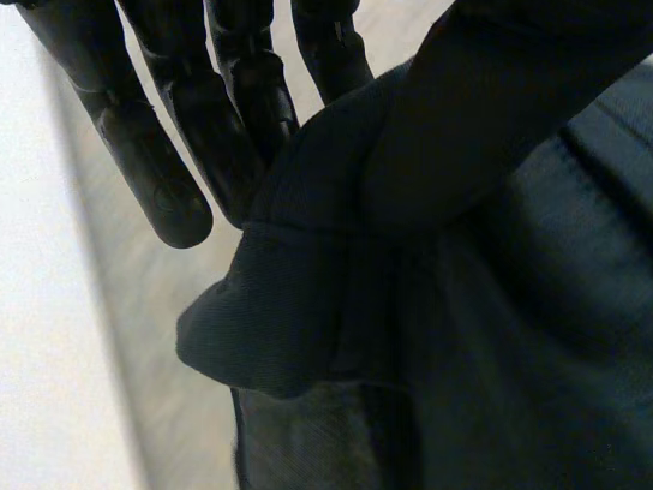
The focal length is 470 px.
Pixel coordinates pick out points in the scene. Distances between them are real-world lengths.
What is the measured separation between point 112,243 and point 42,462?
0.28 meters

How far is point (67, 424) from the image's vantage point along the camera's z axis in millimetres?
484

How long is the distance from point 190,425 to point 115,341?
0.14 metres

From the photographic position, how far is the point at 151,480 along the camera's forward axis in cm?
57.7

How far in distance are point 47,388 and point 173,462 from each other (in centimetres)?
19.0

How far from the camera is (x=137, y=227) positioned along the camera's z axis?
0.62 metres

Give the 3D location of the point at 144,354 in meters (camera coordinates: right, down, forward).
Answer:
(-0.235, 0.142, 0.600)

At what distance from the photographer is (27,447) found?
17.06 inches

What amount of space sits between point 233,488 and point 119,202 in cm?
39.6

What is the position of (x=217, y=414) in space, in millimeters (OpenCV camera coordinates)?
(-136, 212, 586)

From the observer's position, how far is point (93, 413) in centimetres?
51.7

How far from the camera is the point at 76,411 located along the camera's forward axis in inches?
19.63

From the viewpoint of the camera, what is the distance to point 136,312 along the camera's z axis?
60.7cm

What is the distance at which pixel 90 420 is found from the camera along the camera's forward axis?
20.02 inches

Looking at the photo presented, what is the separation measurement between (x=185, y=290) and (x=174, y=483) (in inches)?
9.46

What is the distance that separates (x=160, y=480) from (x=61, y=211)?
1.208 feet

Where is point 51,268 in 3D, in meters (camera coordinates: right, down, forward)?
(-0.332, 0.028, 0.553)

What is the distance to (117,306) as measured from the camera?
61.1 centimetres
